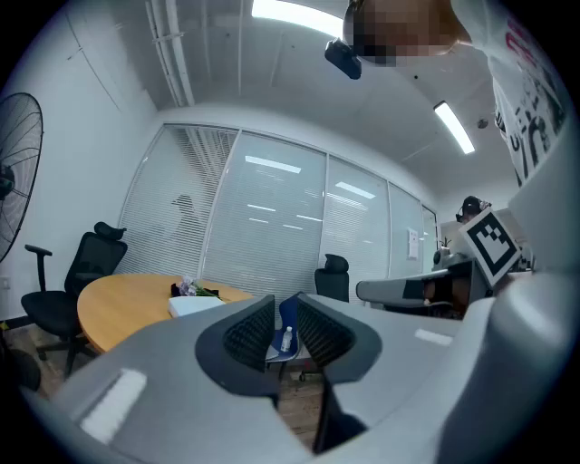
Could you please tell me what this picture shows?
It shows a wide-angle view from a gripper in an office-like room with a table, several chairs, a large fan and people at the right side.
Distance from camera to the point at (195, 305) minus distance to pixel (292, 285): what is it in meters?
-0.75 metres.
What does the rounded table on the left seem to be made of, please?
Its top seems to be made of wood or a wood-look material.
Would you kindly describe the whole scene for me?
A fisheye camera looks past two dark gripper jaws into a bright room with glass partitions and window blinds. A rounded wooden table with a few items on it stands to the left, near a black office chair and a large fan, and a blue chair holding a bottle is in the middle. On the right, a person in a white printed top is close to the camera, and someone in a dark cap is farther back near a black-and-white square marker.
